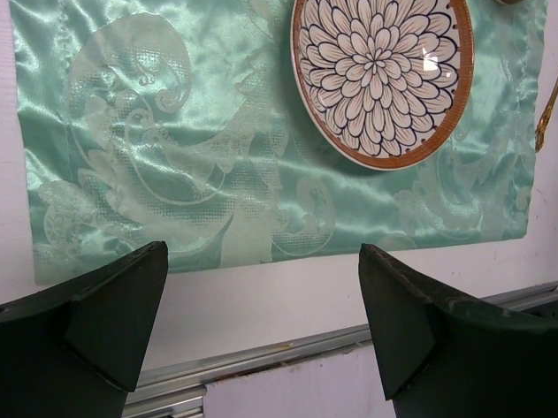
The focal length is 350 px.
<question>Guess how far the aluminium rail at (x=263, y=357) is from the lens.</question>
<answer>It's about 34.2 cm away.</answer>
<question>Do you think the cloth at (x=175, y=129) or the plate at (x=382, y=76) is closer to the camera?</question>
<answer>The cloth.</answer>
<question>What's the depth to the point at (x=443, y=180)?</question>
<answer>That's 40.4 cm.</answer>
<question>What depth would a depth sensor at the camera report for the point at (x=49, y=258)?</question>
<answer>Somewhere near 25.0 cm.</answer>
<question>Does the gap between the lens and the point at (x=69, y=60) exceed 20 cm?</question>
<answer>yes</answer>
<question>Quick sanity check: the point at (x=152, y=52) more than 60 cm out from the camera?</question>
<answer>no</answer>
<question>What depth would a depth sensor at the camera report for the point at (x=272, y=178)?</question>
<answer>It's roughly 31.3 cm from the lens.</answer>
<question>How far does the camera sit from the point at (x=126, y=188)?</question>
<answer>The point at (x=126, y=188) sits about 26.4 cm away.</answer>
